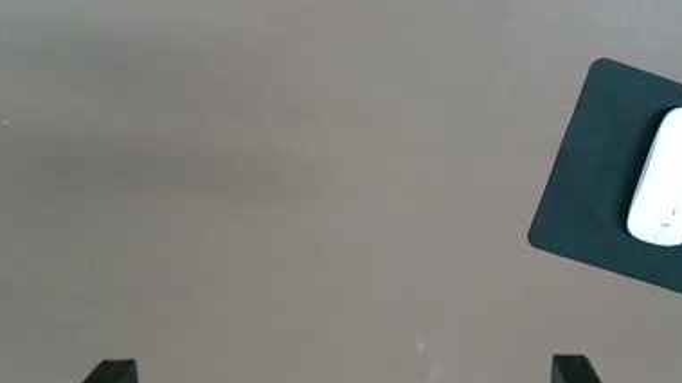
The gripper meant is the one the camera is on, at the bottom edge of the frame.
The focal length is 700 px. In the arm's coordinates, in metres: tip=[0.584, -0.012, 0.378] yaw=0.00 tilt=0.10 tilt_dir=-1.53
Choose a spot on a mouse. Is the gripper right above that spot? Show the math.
Mouse: pixel (677, 187)
Where the gripper would land: (377, 94)
Gap right in the image ≈ 0.228 m
Gap up in the image ≈ -0.071 m
Image right, in the arm's axes = (cos(yaw), sin(yaw)) = (cos(0.00), sin(0.00)) = (1.000, 0.000)
Image up, in the arm's axes = (-sin(yaw), cos(yaw)) = (0.000, 1.000)
Move = gap right × image right + gap up × image up = 0.228 × (1.000, 0.000) + (-0.071) × (0.000, 1.000) = (0.228, -0.071) m
New position = tip + move = (0.584, -0.012) + (0.228, -0.071) = (0.812, -0.083) m
Length of the move = √(0.228² + (-0.071)²) = 0.239 m
Lined up (within 0.02 m)? 0.239 ≥ 0.02, so no
